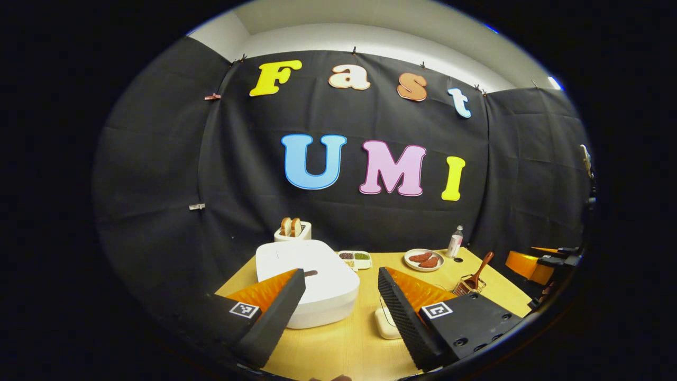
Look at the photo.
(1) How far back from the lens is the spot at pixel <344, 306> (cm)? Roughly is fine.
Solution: roughly 30 cm
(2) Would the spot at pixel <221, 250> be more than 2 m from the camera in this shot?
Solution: no
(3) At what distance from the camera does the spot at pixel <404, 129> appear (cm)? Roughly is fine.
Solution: roughly 80 cm
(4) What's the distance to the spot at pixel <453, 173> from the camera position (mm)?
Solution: roughly 809 mm
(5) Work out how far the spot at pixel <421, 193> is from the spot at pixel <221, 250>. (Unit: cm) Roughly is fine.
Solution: roughly 121 cm
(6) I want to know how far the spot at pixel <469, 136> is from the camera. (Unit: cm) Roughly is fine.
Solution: roughly 78 cm
